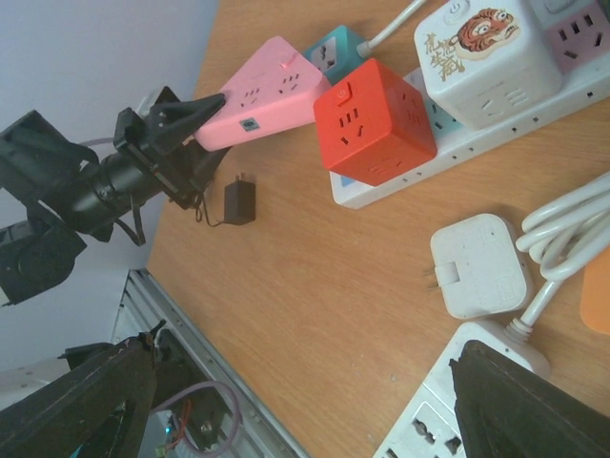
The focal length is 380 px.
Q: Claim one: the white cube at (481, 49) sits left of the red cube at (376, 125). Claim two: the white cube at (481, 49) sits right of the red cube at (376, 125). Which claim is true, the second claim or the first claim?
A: the second claim
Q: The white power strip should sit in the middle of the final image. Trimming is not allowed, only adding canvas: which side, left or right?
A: right
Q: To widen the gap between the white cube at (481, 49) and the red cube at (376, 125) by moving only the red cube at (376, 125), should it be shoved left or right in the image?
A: left
